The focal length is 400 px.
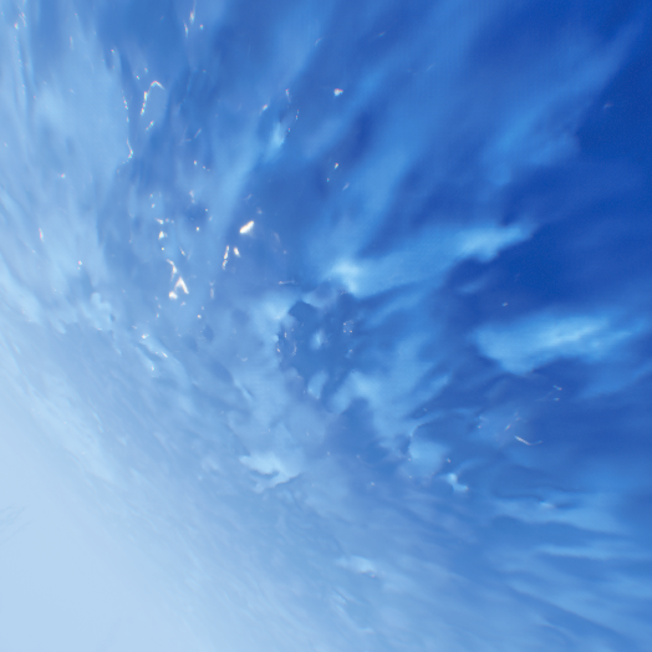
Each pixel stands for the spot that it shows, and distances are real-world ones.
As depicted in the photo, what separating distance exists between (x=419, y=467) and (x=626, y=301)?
658 centimetres

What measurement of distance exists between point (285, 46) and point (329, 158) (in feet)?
7.07

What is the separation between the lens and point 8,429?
152 feet

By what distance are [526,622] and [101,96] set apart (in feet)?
64.5

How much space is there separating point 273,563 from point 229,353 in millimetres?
13493

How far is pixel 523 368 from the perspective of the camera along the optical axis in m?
8.39

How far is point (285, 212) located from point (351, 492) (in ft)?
31.3

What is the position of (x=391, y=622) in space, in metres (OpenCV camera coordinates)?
(2.71, 12.58, 16.54)

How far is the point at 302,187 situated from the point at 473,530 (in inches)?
406

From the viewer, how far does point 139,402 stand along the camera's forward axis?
19.9m

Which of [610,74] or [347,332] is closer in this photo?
[610,74]

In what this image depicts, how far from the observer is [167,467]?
72.9ft

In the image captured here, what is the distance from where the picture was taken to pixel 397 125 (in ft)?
24.5

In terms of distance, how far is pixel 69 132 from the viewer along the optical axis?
494 inches

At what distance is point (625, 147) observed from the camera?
610cm

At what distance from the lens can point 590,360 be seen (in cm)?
766

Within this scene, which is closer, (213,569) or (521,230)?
(521,230)

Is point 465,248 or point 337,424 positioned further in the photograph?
point 337,424

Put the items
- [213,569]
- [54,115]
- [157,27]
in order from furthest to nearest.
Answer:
[213,569] → [54,115] → [157,27]

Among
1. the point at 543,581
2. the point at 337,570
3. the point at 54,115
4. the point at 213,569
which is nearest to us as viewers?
the point at 543,581

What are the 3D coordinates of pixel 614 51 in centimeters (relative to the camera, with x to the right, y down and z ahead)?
(378, -361, 572)

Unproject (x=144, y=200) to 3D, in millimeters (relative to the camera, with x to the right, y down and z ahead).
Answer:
(-5655, -3853, 12151)

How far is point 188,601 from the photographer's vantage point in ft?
120
